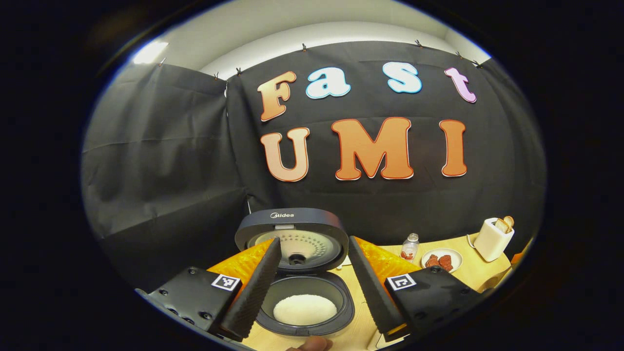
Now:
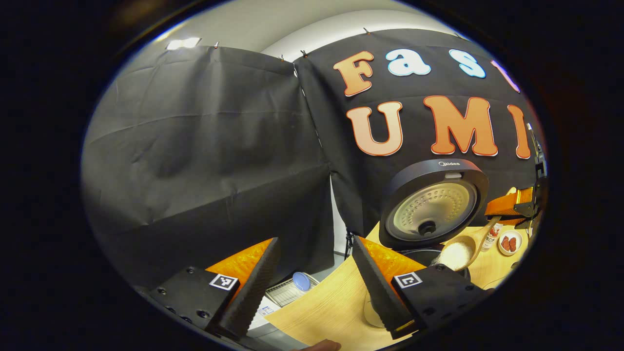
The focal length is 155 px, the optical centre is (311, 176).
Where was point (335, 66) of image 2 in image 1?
[259, 88]
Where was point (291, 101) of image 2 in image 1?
[212, 125]
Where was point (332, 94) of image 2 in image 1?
[252, 117]
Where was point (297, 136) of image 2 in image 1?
[212, 161]
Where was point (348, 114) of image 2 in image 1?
[261, 139]
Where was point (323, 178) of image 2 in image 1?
[239, 202]
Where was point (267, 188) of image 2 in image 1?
[181, 213]
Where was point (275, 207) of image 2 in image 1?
[190, 230]
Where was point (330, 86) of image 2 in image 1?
[251, 109]
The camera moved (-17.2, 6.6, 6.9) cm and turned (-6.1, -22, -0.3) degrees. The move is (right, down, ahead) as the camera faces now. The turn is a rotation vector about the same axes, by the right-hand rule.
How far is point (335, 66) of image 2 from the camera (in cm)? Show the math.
Match in image 1: (259, 88)
Lens distortion: too large to triangulate
Depth ~ 77.6 cm
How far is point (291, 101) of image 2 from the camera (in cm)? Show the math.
Match in image 1: (212, 125)
Lens distortion: too large to triangulate
Depth ~ 87.6 cm
